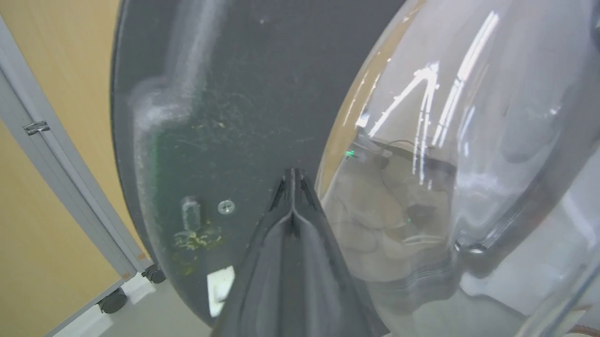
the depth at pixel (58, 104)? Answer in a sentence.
The estimated depth of pixel (58, 104) from the camera is 40.5 cm.
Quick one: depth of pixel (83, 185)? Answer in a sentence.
From the viewpoint of this photo, pixel (83, 185) is 37.8 cm away.
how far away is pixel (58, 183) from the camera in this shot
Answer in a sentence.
The distance from the camera to pixel (58, 183) is 36.9 cm.
